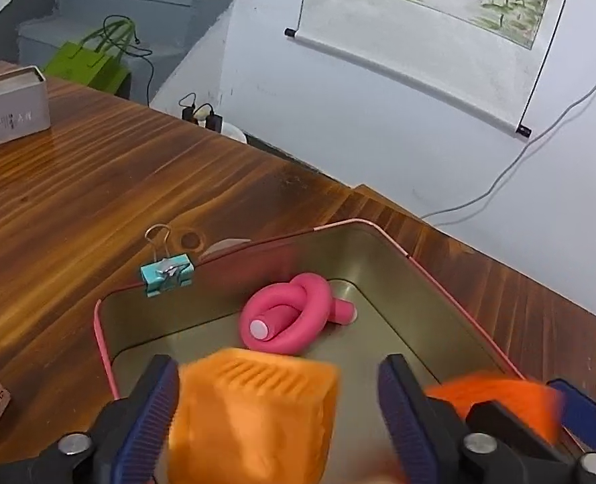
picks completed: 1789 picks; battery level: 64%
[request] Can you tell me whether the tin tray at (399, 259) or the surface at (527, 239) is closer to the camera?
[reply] the tin tray at (399, 259)
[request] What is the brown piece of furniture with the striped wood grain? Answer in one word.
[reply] Table
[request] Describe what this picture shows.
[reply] A gripper is over an open metal container on a wooden table, with a blurry orange object between its fingers and a pink knotted object lying inside the container.
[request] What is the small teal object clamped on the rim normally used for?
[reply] It is normally used to hold sheets of paper together.
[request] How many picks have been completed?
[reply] 1789 picks have been completed.
